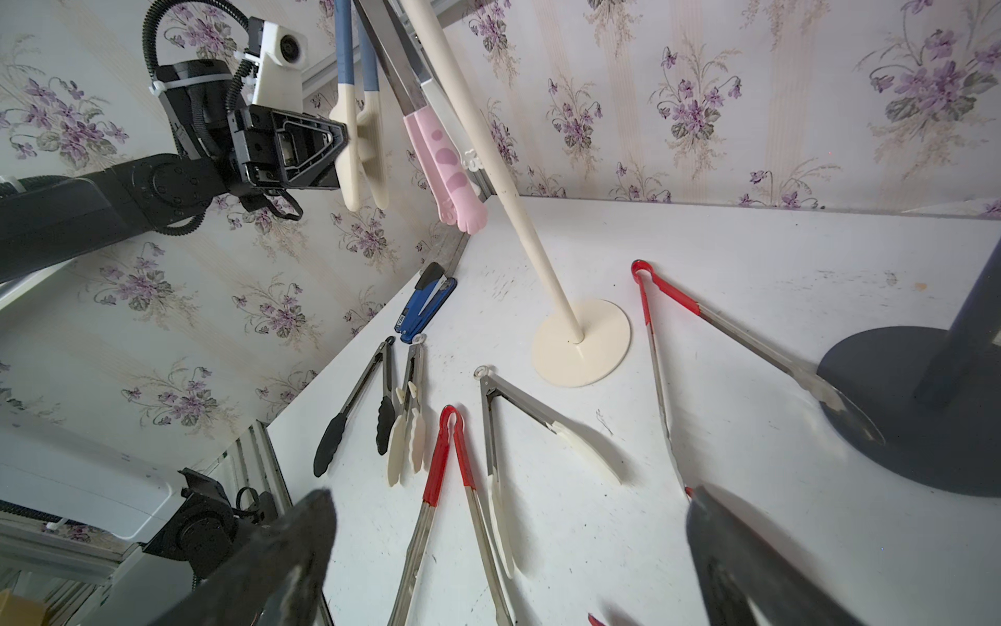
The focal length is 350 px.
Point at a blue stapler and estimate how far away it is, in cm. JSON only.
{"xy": [436, 285], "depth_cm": 68.1}
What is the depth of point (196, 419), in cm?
66.1
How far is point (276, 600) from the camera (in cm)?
8.0
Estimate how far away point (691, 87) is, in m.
0.501
